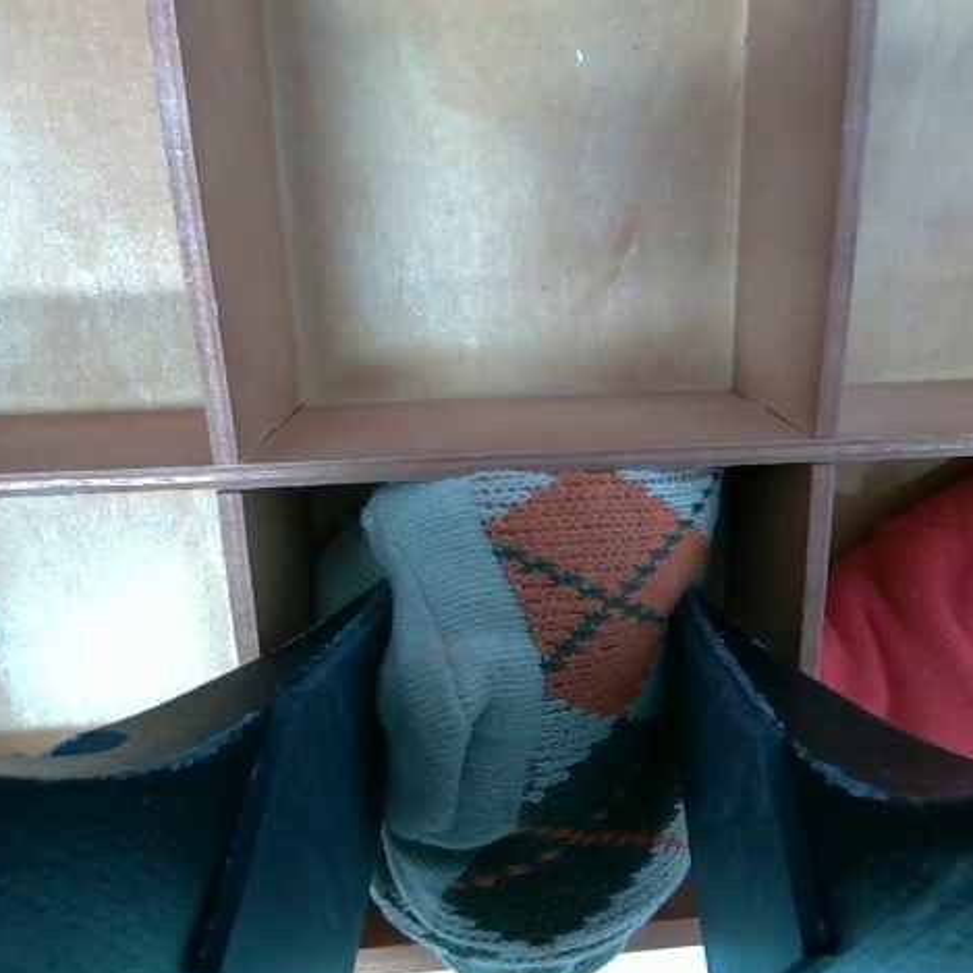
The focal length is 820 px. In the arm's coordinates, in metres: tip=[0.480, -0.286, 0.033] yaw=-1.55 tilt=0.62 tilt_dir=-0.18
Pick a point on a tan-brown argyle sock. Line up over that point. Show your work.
Tan-brown argyle sock: pixel (534, 706)
Going straight down, the gripper lands at: (539, 599)
Gap right in the image ≈ -0.004 m
Gap up in the image ≈ -0.002 m
Image right, in the arm's axes = (cos(yaw), sin(yaw)) = (cos(-1.55), sin(-1.55)) = (0.021, -1.000)
Image up, in the arm's axes = (-sin(yaw), cos(yaw)) = (1.000, 0.021)
Move = gap right × image right + gap up × image up = -0.004 × (0.021, -1.000) + (-0.002) × (1.000, 0.021) = (-0.002, 0.004) m
New position = tip + move = (0.480, -0.286) + (-0.002, 0.004) = (0.478, -0.282) m
Distance to move = √((-0.002)² + 0.004²) = 0.004 m
Lined up before moving (within 0.02 m)? 0.004 < 0.02, so yes
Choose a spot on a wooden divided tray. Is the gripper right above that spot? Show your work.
Wooden divided tray: pixel (534, 432)
Going straight down, the gripper lands at: (539, 599)
Gap right in the image ≈ -0.001 m
Gap up in the image ≈ 0.034 m
Image right, in the arm's axes = (cos(yaw), sin(yaw)) = (cos(-1.55), sin(-1.55)) = (0.021, -1.000)
Image up, in the arm's axes = (-sin(yaw), cos(yaw)) = (1.000, 0.021)
Move = gap right × image right + gap up × image up = -0.001 × (0.021, -1.000) + 0.034 × (1.000, 0.021) = (0.034, 0.002) m
New position = tip + move = (0.480, -0.286) + (0.034, 0.002) = (0.514, -0.284) m
Distance to move = √(0.034² + 0.002²) = 0.034 m
Lined up (within 0.02 m)? 0.034 ≥ 0.02, so no
